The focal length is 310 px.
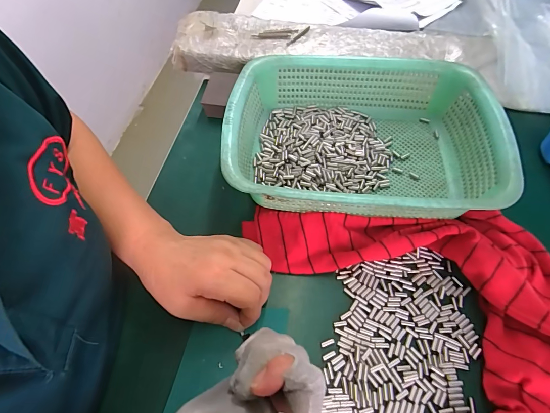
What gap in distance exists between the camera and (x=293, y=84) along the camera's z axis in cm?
43.1

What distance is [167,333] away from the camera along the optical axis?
0.298 metres

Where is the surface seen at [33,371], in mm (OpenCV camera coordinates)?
(-139, 95, 181)

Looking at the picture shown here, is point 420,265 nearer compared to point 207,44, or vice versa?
point 420,265

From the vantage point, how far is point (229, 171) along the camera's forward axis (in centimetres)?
31.1

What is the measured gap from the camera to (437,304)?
0.321 m

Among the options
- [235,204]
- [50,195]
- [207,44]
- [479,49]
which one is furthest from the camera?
[479,49]

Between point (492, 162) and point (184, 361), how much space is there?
36.9 centimetres

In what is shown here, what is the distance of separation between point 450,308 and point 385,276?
69 millimetres

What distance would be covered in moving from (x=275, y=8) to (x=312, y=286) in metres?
0.538

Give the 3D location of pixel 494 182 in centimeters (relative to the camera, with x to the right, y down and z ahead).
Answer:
(22.3, -2.4, 32.0)

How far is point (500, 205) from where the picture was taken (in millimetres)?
289

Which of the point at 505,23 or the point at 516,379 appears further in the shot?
the point at 505,23

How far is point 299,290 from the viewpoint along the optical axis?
0.331m

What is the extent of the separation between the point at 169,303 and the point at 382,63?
0.380 metres

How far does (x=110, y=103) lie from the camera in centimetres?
140.3

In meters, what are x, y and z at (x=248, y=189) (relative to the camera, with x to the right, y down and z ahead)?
(-0.025, -0.017, 0.300)

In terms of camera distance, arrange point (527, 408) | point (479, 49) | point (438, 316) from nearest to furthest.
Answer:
point (527, 408), point (438, 316), point (479, 49)

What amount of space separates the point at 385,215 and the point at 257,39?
336 millimetres

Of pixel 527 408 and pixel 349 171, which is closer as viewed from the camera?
pixel 527 408

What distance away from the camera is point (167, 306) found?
283 mm

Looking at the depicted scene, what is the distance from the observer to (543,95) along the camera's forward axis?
48.4 cm

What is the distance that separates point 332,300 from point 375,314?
44 mm
